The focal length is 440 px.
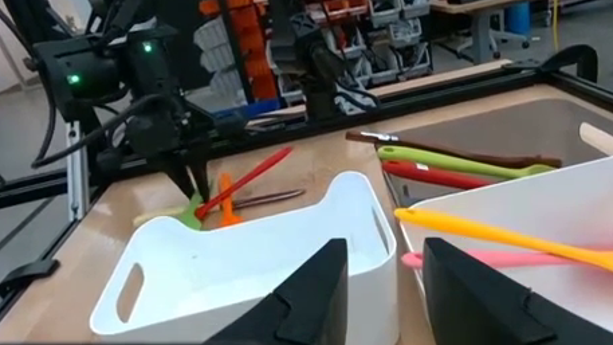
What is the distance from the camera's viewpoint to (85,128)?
681 millimetres

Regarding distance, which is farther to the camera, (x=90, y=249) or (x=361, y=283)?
(x=90, y=249)

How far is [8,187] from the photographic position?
75.2 cm

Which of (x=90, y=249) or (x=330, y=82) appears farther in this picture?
(x=330, y=82)

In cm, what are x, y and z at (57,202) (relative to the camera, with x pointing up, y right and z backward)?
(-4.7, -39.3, -71.4)

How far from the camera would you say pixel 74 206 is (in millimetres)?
633

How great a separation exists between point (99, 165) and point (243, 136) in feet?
0.74

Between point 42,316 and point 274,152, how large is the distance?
36.5cm

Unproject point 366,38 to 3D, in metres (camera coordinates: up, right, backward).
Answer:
(0.696, 0.317, -2.243)

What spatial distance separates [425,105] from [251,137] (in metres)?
0.29

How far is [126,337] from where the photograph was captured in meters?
0.26

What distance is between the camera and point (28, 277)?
50.2cm

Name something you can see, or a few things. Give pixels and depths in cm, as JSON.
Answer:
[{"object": "white tray", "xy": [246, 271], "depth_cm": 39.4}]

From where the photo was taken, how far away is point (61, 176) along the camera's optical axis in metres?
0.73

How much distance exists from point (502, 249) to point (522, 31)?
3.87m

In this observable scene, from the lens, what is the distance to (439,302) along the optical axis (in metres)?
0.09

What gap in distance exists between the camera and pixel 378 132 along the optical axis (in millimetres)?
663
